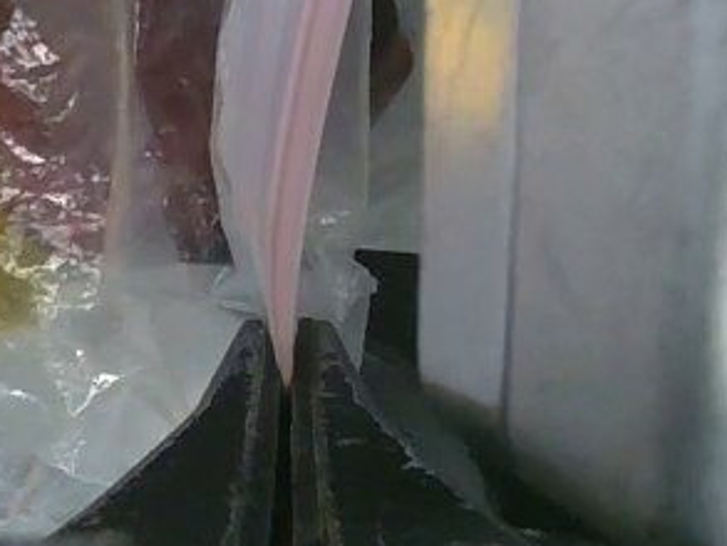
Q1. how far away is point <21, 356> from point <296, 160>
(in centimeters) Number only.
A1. 15.5

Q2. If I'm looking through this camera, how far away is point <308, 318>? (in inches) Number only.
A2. 5.6

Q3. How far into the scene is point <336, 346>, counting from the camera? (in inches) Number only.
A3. 5.2

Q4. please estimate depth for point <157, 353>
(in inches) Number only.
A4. 10.5

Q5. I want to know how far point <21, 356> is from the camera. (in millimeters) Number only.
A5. 260

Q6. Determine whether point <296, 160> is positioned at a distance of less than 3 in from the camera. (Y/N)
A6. N

